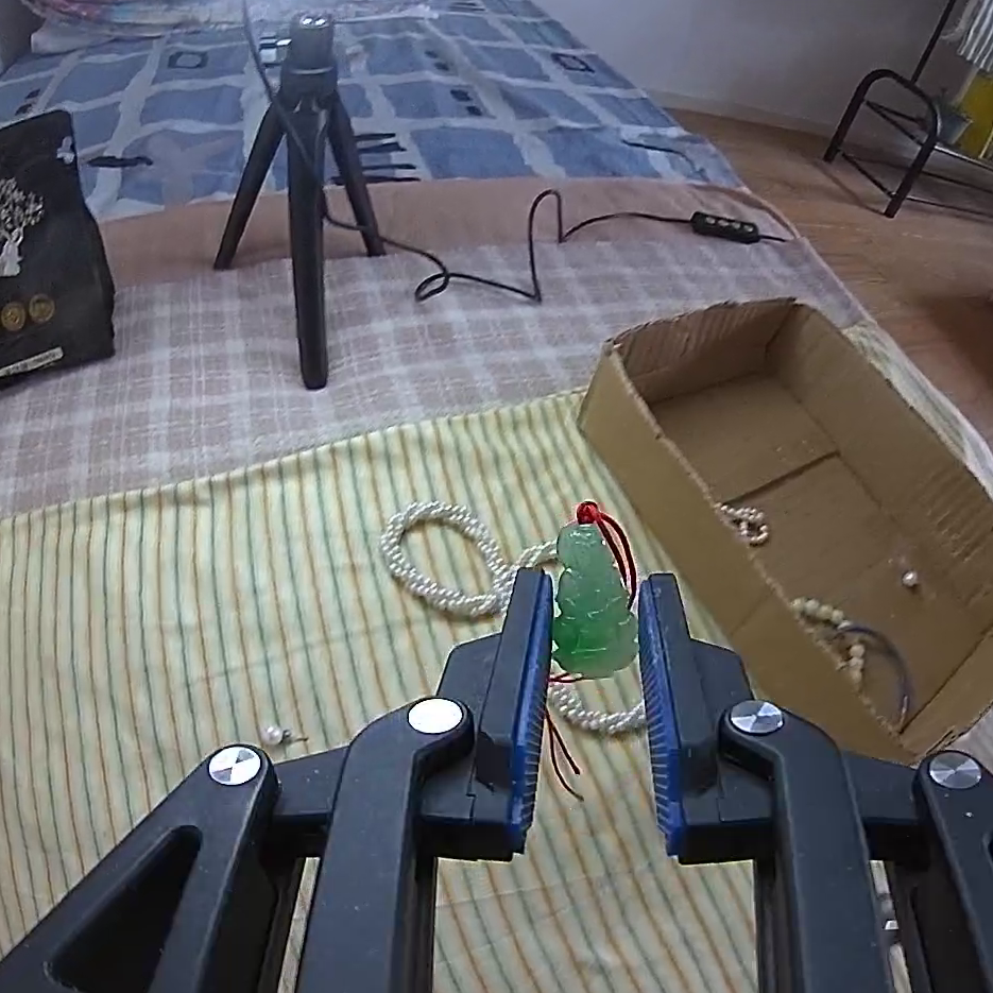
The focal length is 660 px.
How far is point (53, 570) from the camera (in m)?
0.223
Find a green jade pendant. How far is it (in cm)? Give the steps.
Pixel: (591, 625)
Opposite edges: (594, 527), (594, 678)
Size in pixels = 678 − 527 = 151 px
True size ≈ 2.9 cm
Distance = focal length × true size ÷ size in pixels = 660 × 2.9 ÷ 151 = 12.7 cm
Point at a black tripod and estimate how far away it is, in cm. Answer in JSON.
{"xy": [308, 92], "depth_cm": 28.6}
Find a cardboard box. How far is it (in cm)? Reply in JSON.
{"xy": [750, 404], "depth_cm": 41.6}
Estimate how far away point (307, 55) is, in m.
0.273
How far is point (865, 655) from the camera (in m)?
0.307
